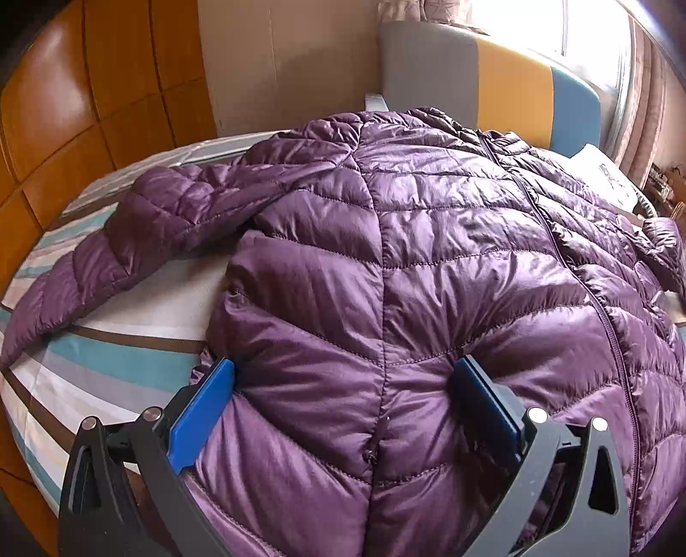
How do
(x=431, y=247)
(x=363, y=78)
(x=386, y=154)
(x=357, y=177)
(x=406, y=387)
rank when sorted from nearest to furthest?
(x=406, y=387) → (x=431, y=247) → (x=357, y=177) → (x=386, y=154) → (x=363, y=78)

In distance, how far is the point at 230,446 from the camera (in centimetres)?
7.5

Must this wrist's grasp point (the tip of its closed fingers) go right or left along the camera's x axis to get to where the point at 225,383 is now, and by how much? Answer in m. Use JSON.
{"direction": "left", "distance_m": 0.046}

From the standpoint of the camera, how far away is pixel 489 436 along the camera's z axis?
0.07 meters

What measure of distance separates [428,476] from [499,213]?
0.571 ft

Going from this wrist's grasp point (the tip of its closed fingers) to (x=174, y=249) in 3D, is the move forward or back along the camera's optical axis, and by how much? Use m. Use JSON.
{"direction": "forward", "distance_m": 0.021}

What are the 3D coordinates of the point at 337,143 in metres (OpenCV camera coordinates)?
(-0.005, -0.137, 0.229)

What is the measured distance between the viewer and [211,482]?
0.205 feet

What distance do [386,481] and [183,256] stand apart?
19.3 cm

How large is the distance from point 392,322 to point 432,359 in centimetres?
2.3

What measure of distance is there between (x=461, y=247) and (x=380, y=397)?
97mm

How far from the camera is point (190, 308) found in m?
0.14

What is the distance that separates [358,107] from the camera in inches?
42.23

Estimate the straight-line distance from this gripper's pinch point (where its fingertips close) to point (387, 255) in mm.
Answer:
56

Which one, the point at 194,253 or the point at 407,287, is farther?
the point at 194,253

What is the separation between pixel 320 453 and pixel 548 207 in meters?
0.26

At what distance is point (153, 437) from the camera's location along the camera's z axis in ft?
0.16

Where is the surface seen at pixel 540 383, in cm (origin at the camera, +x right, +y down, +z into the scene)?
(7.9, 3.9, 7.8)

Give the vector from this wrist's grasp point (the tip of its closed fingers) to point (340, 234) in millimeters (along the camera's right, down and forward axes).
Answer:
(-1, -63, 12)

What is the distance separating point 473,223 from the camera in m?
0.15

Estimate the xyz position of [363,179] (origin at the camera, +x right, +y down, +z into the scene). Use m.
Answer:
(0.016, -0.081, 0.190)

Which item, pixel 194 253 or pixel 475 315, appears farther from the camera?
pixel 194 253

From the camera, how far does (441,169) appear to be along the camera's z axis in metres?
0.21

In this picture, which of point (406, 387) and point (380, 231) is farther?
point (380, 231)

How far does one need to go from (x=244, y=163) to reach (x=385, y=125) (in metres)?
0.16

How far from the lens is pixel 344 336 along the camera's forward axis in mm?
102

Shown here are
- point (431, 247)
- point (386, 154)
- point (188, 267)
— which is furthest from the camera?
point (386, 154)
